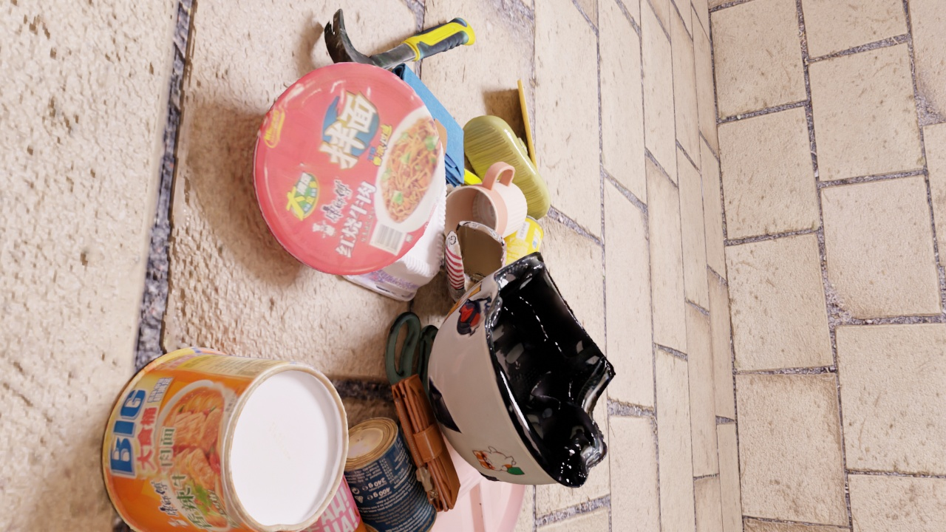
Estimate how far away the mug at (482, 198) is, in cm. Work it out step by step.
Edges: (446, 199), (526, 199)
Real size ≈ 10.6 cm
Size in the image = 526 - 446 = 80 px
Focal length ≈ 680 px
Distance = focal length · real size / size in the image = 680 · 10.6 / 80 = 90.1 cm
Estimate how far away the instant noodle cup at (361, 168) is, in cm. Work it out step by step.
Edges: (349, 63), (349, 274)
Real size ≈ 19.9 cm
Size in the image = 274 - 63 = 211 px
Distance = focal length · real size / size in the image = 680 · 19.9 / 211 = 64.1 cm
